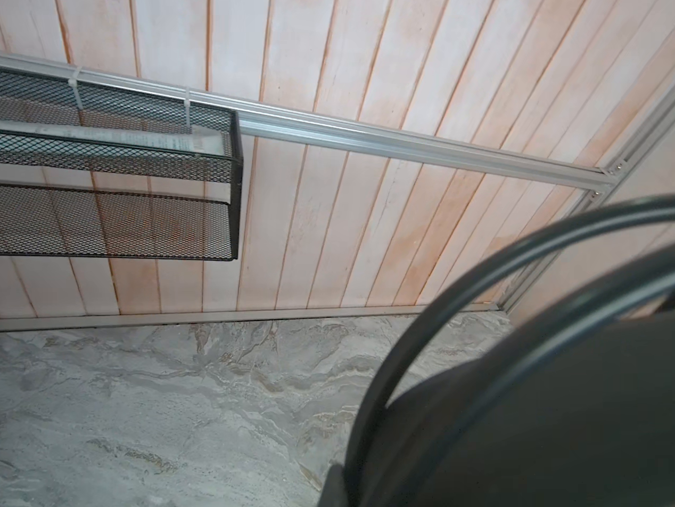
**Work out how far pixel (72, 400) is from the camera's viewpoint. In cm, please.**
53.0 cm.

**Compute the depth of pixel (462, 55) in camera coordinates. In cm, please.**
52.3 cm.

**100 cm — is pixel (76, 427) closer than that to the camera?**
Yes.

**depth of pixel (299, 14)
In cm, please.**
44.7 cm.

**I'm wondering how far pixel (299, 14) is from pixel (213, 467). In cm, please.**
57.4 cm.

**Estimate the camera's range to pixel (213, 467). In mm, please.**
512 mm.

